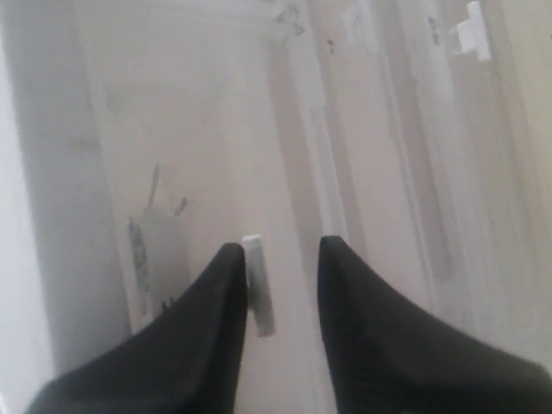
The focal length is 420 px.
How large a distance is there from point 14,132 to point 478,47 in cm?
23.0

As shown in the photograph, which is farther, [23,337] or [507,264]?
[507,264]

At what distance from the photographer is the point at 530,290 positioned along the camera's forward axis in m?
0.23

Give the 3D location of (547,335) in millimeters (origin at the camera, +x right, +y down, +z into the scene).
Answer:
(144, 78, 226)

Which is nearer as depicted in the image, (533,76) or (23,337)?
(23,337)

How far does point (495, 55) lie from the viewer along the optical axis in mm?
236

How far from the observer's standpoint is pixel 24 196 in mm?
101

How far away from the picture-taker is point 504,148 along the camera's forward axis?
233 mm

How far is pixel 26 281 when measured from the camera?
10.0cm

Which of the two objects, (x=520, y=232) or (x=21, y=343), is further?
(x=520, y=232)

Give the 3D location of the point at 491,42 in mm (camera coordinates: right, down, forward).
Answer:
(120, -80, 237)

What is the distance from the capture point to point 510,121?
233 millimetres

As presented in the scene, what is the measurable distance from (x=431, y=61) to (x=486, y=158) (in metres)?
0.06

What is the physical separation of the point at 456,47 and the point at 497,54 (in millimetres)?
26

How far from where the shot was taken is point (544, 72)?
220 millimetres

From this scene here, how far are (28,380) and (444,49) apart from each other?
0.737 ft

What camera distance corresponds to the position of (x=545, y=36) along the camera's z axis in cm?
21.8

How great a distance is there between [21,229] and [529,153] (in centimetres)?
23.4

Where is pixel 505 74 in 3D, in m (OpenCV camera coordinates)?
(0.126, -0.062, 0.233)

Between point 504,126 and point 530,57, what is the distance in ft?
0.12

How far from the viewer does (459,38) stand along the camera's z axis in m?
0.23
